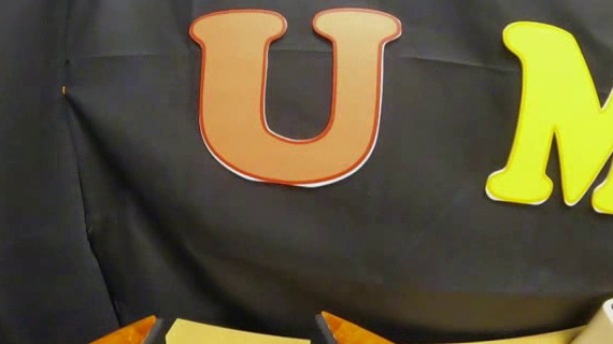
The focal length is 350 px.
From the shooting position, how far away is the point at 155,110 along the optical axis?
528 mm

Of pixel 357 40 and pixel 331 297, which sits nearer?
pixel 357 40

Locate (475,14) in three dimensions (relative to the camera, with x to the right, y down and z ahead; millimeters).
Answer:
(240, -238, 376)

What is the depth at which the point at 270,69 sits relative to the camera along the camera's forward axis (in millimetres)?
489

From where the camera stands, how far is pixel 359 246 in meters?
0.496

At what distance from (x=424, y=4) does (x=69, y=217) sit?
0.759 m

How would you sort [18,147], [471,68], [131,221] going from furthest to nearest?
1. [131,221]
2. [18,147]
3. [471,68]

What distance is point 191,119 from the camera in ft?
1.735

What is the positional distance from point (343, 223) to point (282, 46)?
0.310 meters

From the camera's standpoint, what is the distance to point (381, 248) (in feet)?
1.607

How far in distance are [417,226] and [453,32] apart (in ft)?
1.016

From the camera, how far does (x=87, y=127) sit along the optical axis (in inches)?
21.45

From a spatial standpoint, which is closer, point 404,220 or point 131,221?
point 404,220

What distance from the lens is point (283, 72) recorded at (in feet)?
1.594

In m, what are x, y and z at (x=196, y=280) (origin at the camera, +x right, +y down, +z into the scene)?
(-0.205, 0.236, 0.595)

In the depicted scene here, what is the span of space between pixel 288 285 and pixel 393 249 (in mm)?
185

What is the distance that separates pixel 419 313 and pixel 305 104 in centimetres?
42.6

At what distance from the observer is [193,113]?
1.734 ft

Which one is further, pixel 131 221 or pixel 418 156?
pixel 131 221

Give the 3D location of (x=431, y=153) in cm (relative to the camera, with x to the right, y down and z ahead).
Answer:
(17.4, -3.0, 44.9)

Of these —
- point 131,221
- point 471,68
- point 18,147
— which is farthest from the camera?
point 131,221

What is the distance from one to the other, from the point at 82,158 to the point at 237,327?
50.0cm

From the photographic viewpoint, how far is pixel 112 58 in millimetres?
513
